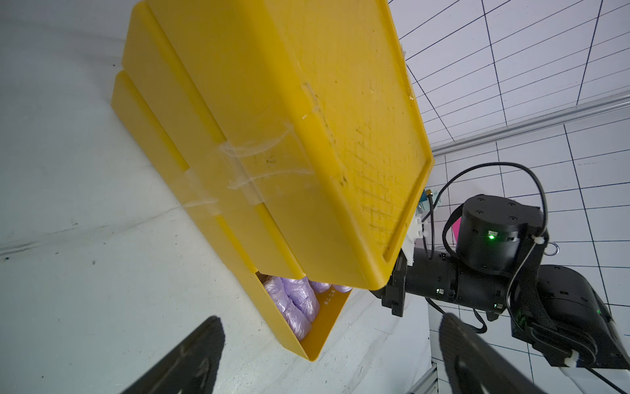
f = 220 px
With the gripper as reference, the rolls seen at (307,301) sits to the left.
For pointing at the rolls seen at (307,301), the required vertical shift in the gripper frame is down.
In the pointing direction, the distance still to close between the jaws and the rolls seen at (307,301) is 166 millimetres.
